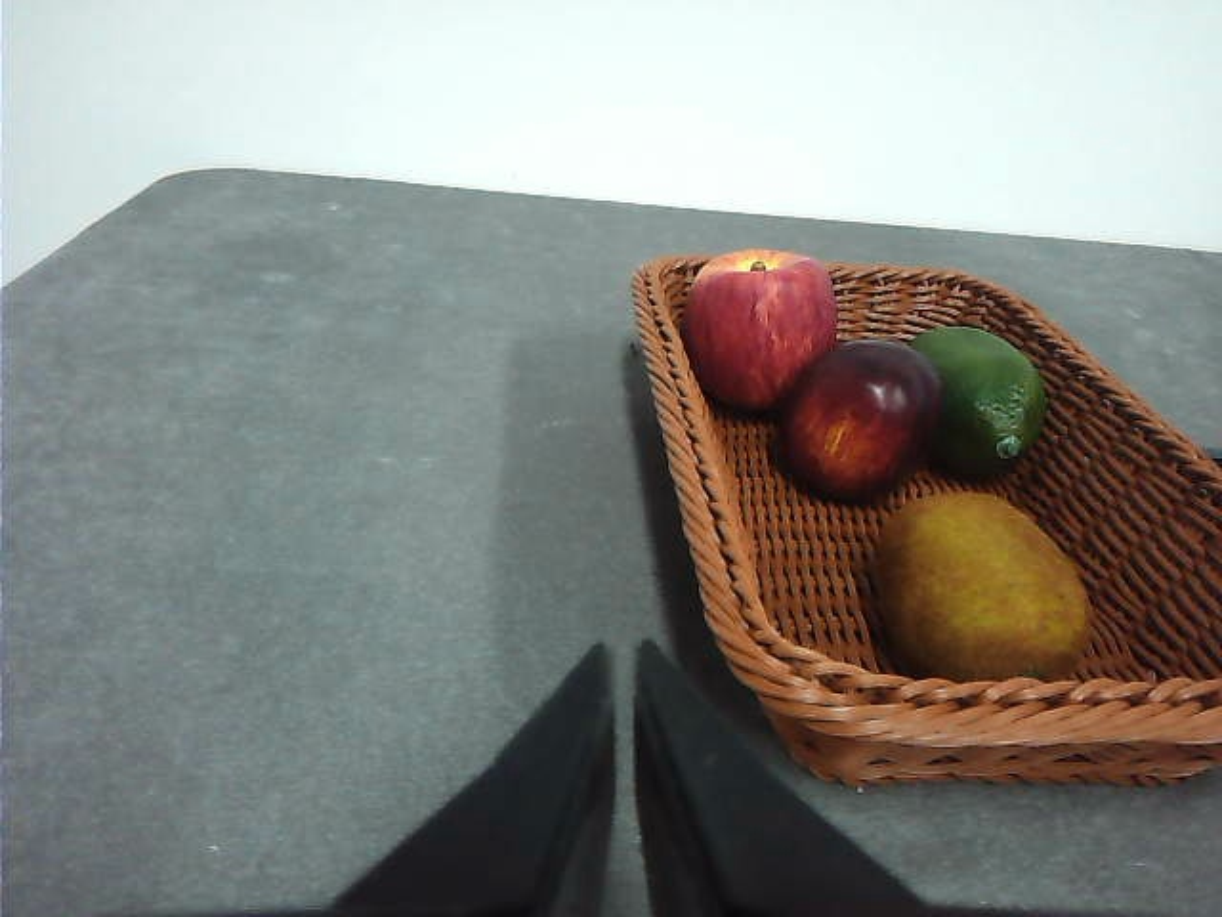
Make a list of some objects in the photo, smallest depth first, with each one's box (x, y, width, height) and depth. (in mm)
1. brown wicker basket: [634, 256, 588, 527], 305 mm
2. red apple: [779, 340, 162, 161], 324 mm
3. green avocado: [911, 327, 135, 151], 347 mm
4. red apple: [682, 248, 154, 163], 365 mm

